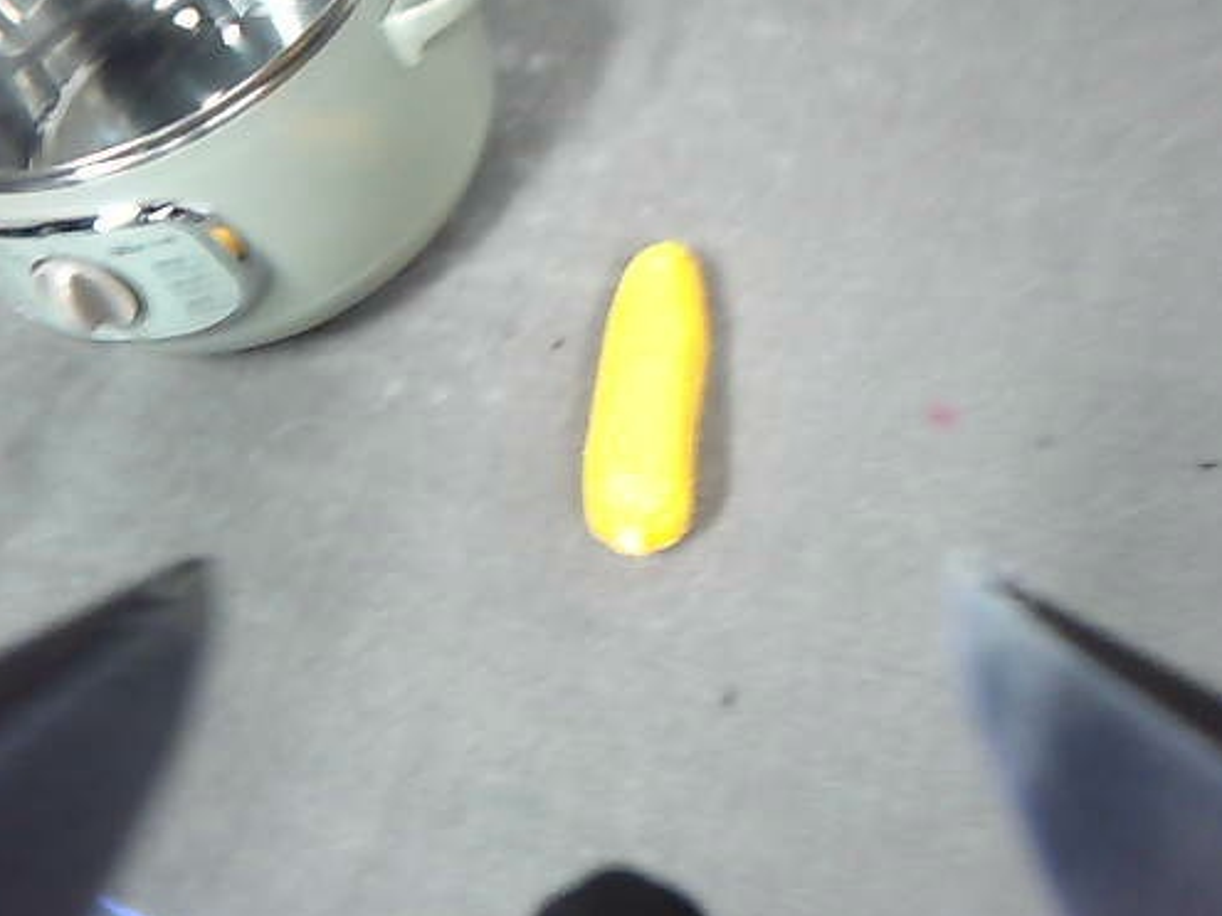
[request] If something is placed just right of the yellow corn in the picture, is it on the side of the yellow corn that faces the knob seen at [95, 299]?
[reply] no
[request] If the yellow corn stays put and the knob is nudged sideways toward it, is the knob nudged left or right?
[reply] right
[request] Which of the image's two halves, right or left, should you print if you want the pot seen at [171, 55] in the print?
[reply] left
